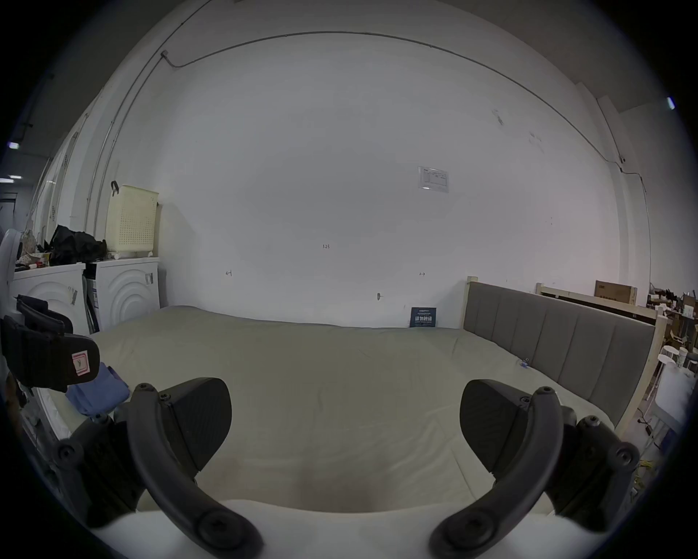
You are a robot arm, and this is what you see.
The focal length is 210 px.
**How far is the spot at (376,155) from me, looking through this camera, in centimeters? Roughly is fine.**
I'd estimate 117 centimeters.

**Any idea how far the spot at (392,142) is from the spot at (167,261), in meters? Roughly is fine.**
About 1.86 meters apart.

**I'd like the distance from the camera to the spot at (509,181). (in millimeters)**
1206 millimeters from the camera.

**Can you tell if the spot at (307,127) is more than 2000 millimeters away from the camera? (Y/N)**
N

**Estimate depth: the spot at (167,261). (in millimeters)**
That's 1184 millimeters.

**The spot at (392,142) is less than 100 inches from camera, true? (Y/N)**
Y

